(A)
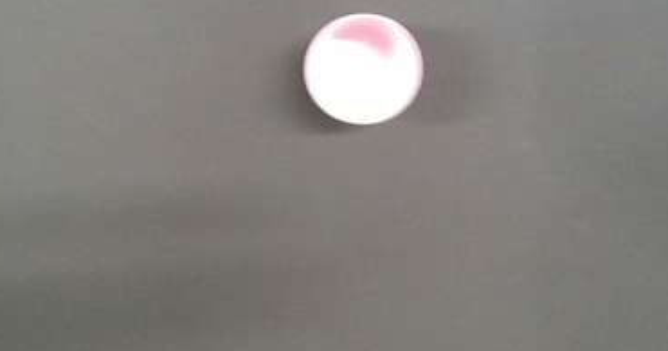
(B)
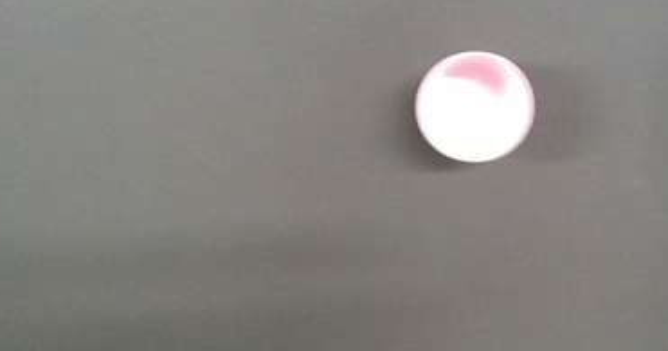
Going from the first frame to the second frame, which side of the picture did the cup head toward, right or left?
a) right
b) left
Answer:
a)
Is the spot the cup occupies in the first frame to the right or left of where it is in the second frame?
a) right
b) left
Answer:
b)
